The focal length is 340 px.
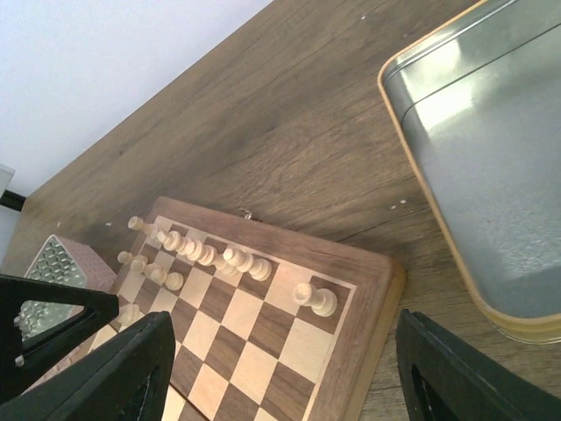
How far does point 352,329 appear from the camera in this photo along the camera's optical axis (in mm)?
203

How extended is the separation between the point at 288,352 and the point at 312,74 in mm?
281

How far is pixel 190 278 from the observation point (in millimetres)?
306

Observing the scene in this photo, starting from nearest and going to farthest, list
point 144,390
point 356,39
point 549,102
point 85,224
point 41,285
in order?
1. point 144,390
2. point 41,285
3. point 549,102
4. point 356,39
5. point 85,224

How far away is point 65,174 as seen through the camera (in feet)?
2.30

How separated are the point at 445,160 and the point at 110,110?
630mm

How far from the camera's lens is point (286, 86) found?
0.39m

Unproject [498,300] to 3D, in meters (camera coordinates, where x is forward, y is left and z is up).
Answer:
(0.187, -0.121, -0.050)

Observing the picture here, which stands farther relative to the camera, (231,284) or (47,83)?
(47,83)

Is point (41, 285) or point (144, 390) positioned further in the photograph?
point (41, 285)

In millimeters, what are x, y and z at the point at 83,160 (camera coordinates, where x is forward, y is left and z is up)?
(670, 385, 98)

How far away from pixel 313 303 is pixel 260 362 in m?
0.06

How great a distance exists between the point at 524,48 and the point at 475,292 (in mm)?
192

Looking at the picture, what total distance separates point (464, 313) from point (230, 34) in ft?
1.78

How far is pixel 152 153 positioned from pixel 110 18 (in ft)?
0.72

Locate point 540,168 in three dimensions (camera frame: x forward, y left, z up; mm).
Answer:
(202, -157, 25)

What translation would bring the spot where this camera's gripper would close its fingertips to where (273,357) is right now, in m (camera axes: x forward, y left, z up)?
(0.131, 0.005, -0.063)

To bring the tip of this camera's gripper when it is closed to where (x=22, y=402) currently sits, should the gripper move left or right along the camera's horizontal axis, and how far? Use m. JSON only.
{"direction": "left", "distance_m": 0.042}

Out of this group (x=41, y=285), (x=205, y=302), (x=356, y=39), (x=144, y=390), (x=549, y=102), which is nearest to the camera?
(x=144, y=390)

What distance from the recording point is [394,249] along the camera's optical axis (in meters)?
0.23

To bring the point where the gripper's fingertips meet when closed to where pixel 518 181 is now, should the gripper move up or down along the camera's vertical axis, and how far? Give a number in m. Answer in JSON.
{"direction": "up", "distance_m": 0.052}

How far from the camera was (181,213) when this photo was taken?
0.35 meters

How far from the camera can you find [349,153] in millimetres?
293

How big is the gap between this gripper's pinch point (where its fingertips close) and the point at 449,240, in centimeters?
10.6

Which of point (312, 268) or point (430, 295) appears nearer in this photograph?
point (430, 295)

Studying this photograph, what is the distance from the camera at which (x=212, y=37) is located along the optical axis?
0.56 m

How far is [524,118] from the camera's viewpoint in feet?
0.72
